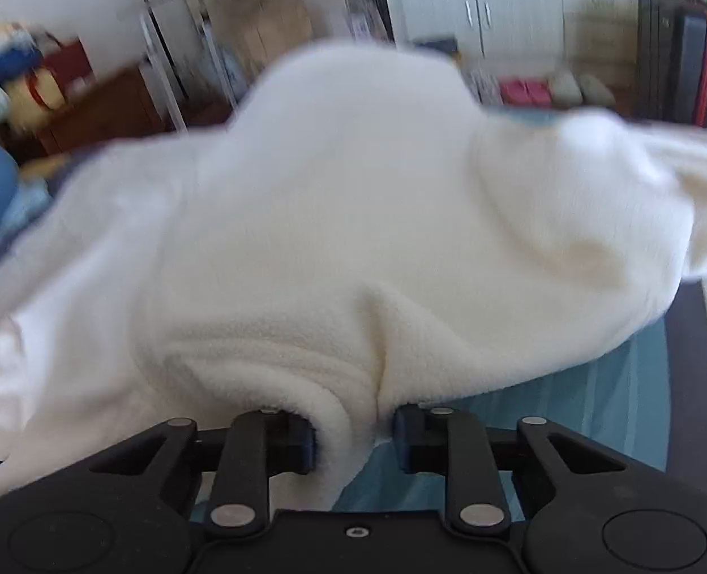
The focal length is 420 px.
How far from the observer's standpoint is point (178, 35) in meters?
1.54

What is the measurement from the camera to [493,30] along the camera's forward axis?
4.498 feet

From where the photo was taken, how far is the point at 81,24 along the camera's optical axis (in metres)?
1.12

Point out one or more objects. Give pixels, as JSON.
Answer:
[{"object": "white fleece garment", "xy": [338, 222]}]

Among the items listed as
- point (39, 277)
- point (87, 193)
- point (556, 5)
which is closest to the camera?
point (39, 277)

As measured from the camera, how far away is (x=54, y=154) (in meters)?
0.87

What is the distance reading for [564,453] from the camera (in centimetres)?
7.5

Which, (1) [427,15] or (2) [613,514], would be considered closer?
(2) [613,514]

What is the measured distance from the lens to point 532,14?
1.28 metres

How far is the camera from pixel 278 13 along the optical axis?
128.0 cm

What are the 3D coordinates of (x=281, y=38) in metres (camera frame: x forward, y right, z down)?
(1.288, -0.253, -0.875)

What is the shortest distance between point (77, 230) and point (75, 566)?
0.57 meters

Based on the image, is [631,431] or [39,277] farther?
[39,277]

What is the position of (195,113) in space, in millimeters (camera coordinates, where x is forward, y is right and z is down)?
(1548, -647, -717)

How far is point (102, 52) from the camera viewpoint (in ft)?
4.11

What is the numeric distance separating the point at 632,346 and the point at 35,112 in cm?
135.8

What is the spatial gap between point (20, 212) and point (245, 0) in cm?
142.6

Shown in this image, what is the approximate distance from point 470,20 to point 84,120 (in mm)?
1394
